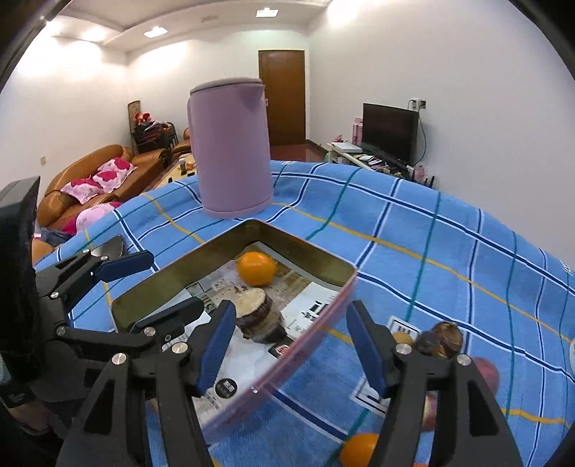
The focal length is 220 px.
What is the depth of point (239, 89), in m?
0.246
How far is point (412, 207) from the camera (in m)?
0.300
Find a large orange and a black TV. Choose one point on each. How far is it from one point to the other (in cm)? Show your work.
Large orange: at (256, 268), depth ≈ 22.2 cm
Black TV: at (390, 128), depth ≈ 152.4 cm
Difference across the image ≈ 134.5 cm
Depth difference = 152.4 - 22.2 = 130.2 cm
Straight-line distance = √(difference across the image² + depth difference²) = √(134.5² + 130.2²) = 187.2 cm
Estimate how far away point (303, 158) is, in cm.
326.7
